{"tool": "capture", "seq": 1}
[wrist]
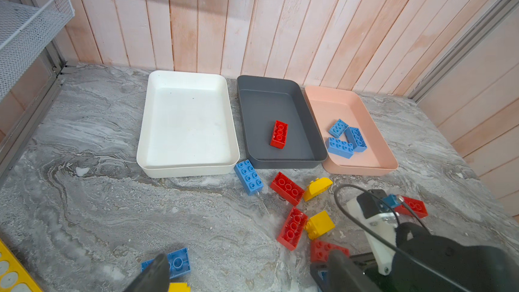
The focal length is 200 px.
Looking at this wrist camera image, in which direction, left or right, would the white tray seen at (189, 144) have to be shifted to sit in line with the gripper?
Right
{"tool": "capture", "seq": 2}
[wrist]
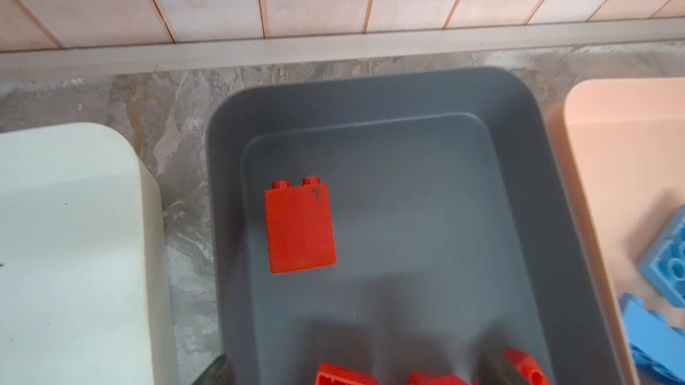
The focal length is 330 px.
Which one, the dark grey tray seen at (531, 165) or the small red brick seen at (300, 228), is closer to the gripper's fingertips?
The small red brick
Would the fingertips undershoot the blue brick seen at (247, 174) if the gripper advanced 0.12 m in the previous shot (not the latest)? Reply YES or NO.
YES
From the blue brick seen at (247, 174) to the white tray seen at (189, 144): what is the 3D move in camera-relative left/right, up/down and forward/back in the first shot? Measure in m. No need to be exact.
Left by 0.13 m, up by 0.06 m, forward by 0.03 m
